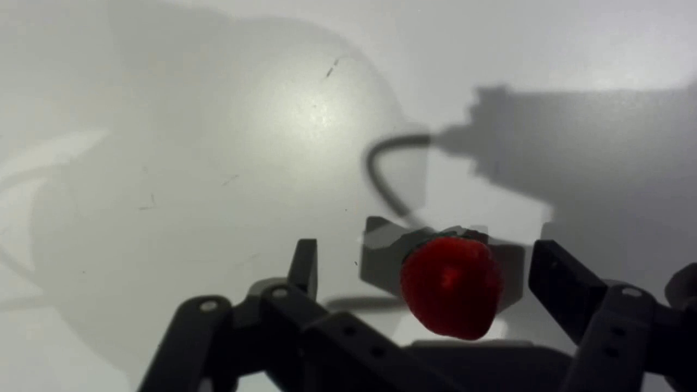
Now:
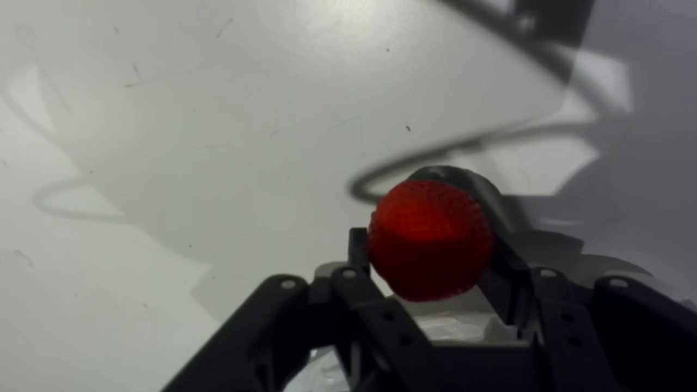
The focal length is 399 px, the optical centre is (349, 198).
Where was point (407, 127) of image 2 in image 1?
[355, 262]
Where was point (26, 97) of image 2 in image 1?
[45, 204]
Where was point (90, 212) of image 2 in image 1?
[69, 306]
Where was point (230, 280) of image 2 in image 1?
hidden
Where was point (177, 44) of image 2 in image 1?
[191, 181]
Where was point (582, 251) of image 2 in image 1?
hidden
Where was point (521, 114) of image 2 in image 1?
hidden
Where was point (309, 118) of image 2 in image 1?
[284, 244]
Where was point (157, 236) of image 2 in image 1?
[129, 333]
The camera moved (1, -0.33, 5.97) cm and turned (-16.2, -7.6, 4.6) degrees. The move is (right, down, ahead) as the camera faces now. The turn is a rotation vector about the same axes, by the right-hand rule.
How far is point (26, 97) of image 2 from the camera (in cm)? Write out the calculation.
Same point in image 1: (45, 204)
Lens distortion: small
Corrected for the turn = (45, 204) rotated by (16.2, 7.6, -4.6) degrees = (112, 114)
Parallax in x = 112 − 26 = 86 px
Pixels from centre = 112 − 349 = -237 px
Depth = (focal length × move right − pixels from centre × move ahead) ÷ parallax = (399 × 1 − (-237) × 5.97) ÷ 86 = (399 − (-1414.89)) ÷ 86 = 1813.89 ÷ 86 = 21.1 cm
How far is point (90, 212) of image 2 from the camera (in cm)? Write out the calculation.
Same point in image 1: (69, 306)
Lens distortion: small
Corrected for the turn = (69, 306) rotated by (16.2, 7.6, -4.6) degrees = (155, 204)
Parallax in x = 155 − 90 = 65 px
Pixels from centre = 155 − 349 = -194 px
Depth = (focal length × move right − pixels from centre × move ahead) ÷ parallax = (399 × 1 − (-194) × 5.97) ÷ 65 = (399 − (-1158.18)) ÷ 65 = 1557.18 ÷ 65 = 24.0 cm
